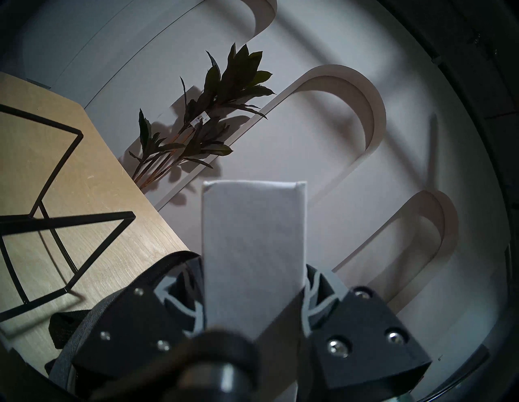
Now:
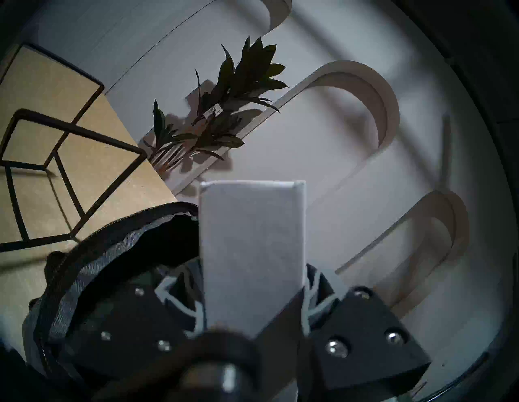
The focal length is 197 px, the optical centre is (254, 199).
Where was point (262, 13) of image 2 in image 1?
[247, 17]
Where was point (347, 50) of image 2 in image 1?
[333, 54]
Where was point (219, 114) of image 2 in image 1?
[206, 122]
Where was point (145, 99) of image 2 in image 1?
[129, 109]
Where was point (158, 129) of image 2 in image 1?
[144, 139]
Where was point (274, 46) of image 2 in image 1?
[260, 53]
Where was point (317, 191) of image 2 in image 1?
[306, 195]
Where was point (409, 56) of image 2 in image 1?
[395, 57]
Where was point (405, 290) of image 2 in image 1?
[397, 288]
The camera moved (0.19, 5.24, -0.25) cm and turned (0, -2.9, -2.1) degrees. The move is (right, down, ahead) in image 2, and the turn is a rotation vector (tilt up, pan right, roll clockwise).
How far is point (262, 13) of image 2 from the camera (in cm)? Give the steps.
In image 1: (247, 17)
Lens distortion: too large to triangulate
Depth by eye: about 154.3 cm
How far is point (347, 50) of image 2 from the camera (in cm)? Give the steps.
In image 1: (333, 54)
Lens distortion: too large to triangulate
Depth by eye: about 135.6 cm
